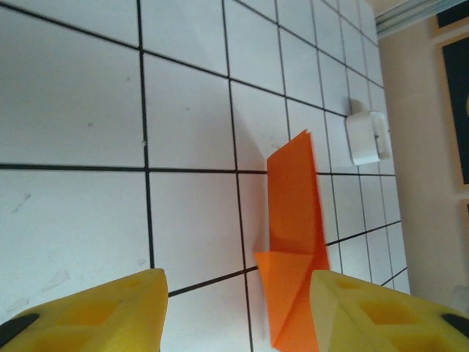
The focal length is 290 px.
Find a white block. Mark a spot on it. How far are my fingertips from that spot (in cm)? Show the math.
Where the fingertips would meet: at (237, 283), depth ≈ 9.4 cm
White block: at (364, 138), depth ≈ 47.4 cm
Ahead = object depth - fingertip depth = 47.4 - 9.4 = 38.0 cm
Right of the fingertips ≈ 21.5 cm
Down from the fingertips ≈ -9.8 cm
Straight-line distance = sqrt(ahead^2 + right^2 + down^2) = sqrt(38.0^2 + 21.5^2 + (-9.8)^2) = 44.7 cm
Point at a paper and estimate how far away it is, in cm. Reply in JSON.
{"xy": [293, 221], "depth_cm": 27.3}
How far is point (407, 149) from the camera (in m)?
0.674
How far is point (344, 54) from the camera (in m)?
0.527
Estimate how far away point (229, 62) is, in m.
0.310
